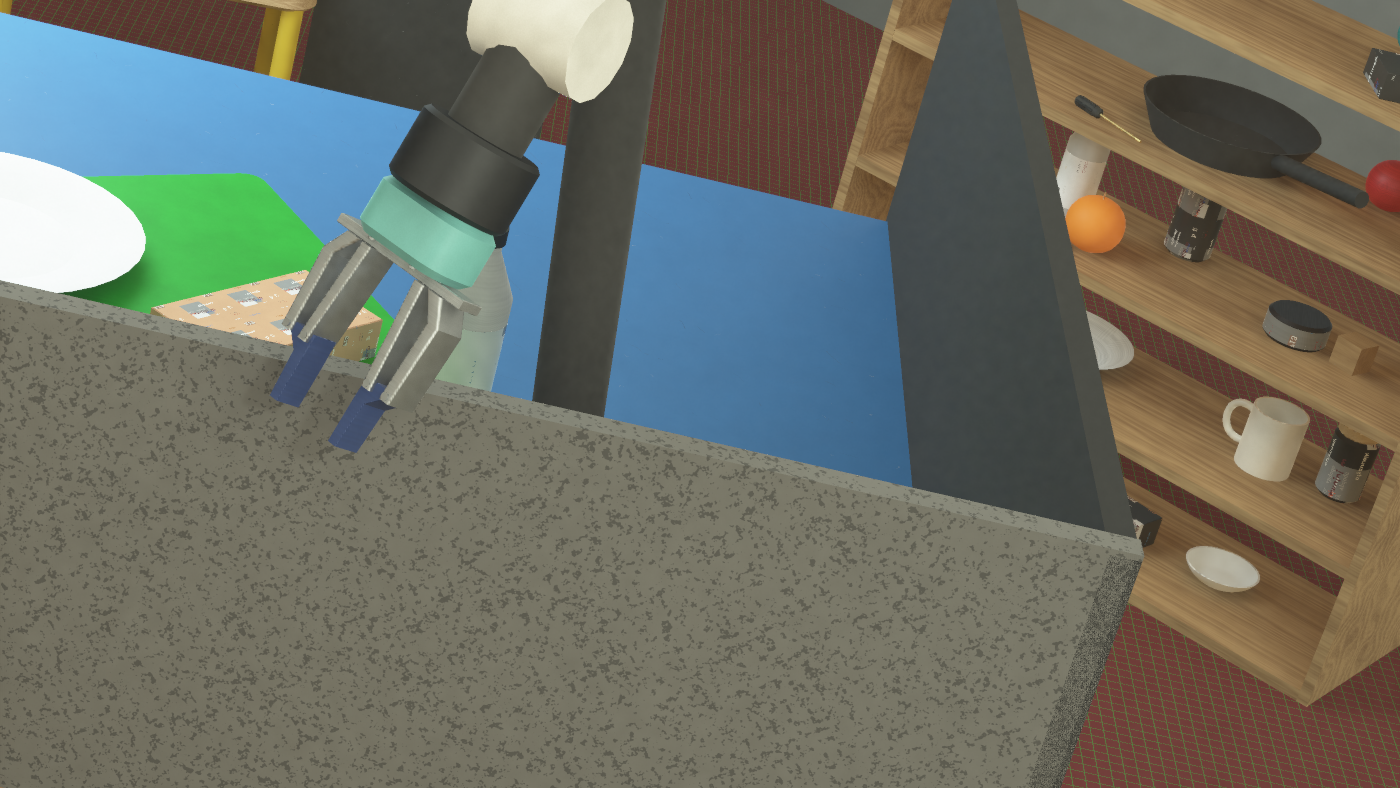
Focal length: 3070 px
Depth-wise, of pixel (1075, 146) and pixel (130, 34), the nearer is pixel (1075, 146).
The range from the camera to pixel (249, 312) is 2.5 metres.
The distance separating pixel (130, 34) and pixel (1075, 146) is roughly 1.7 metres.
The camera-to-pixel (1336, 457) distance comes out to 4.0 metres.
